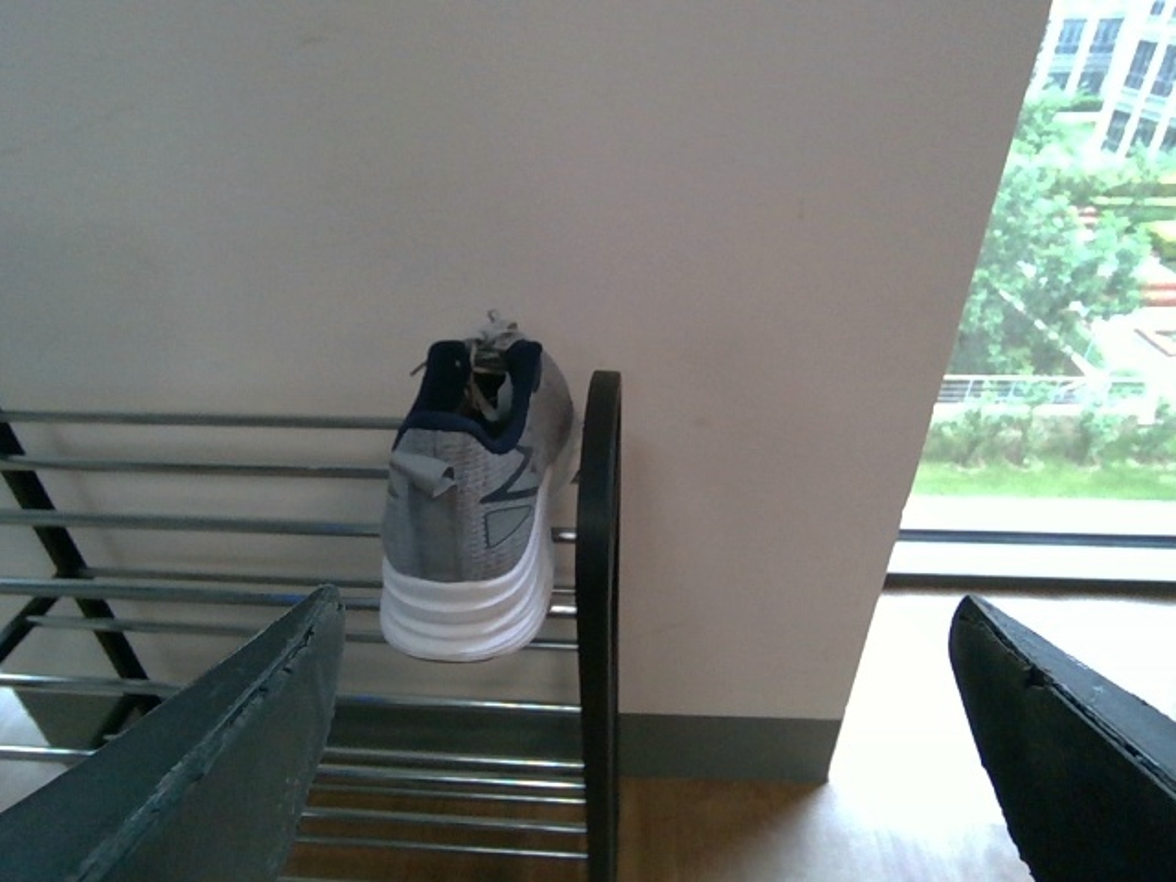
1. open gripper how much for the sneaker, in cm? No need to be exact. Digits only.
8
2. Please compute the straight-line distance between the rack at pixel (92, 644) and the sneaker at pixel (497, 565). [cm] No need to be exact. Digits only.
56
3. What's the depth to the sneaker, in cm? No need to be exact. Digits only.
34
